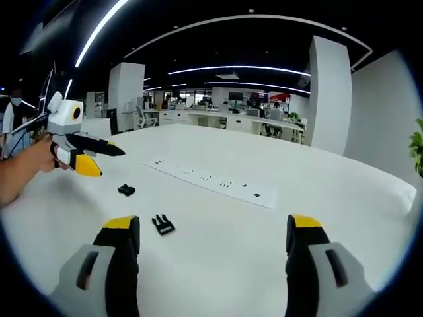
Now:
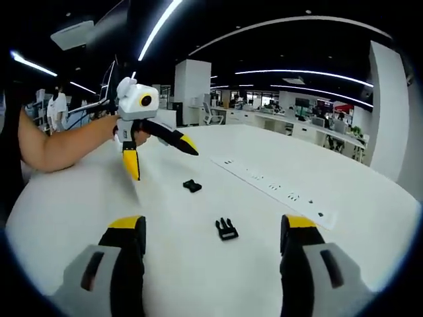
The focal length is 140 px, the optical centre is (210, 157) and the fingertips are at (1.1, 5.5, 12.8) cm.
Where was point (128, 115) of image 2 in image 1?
[63, 129]
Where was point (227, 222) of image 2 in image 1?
[163, 218]
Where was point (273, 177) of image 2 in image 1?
[204, 170]
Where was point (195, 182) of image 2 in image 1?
[128, 186]
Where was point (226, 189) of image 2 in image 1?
[158, 188]
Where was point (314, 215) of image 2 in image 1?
[250, 197]
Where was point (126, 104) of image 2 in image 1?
[60, 118]
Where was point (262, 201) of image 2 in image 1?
[194, 193]
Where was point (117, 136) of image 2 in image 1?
[60, 148]
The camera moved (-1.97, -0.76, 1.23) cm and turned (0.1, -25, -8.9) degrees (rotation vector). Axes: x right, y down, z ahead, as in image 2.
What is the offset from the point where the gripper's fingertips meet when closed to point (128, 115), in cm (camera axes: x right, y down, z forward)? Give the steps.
Match in image 1: (63, 129)
Lens distortion: too large to triangulate
Depth ≈ 21.6 cm
Right of the camera ≈ -15.1 cm
Down from the camera ≈ -7.6 cm
From the fingertips = (right, down, depth) - fingertips = (-15.1, -7.6, 21.6) - (1.1, 5.5, 12.8) = (-16.2, -13.1, 8.8) cm
Would closing now pinch that exact spot? no
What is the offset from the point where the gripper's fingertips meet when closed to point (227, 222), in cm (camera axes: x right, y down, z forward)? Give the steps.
Match in image 1: (163, 218)
Lens distortion: too large to triangulate
Depth ≈ 15.6 cm
Right of the camera ≈ 2.0 cm
Down from the camera ≈ 7.9 cm
From the fingertips = (right, down, depth) - fingertips = (2.0, 7.9, 15.6) - (1.1, 5.5, 12.8) = (0.9, 2.4, 2.8) cm
Would closing now pinch that exact spot? no
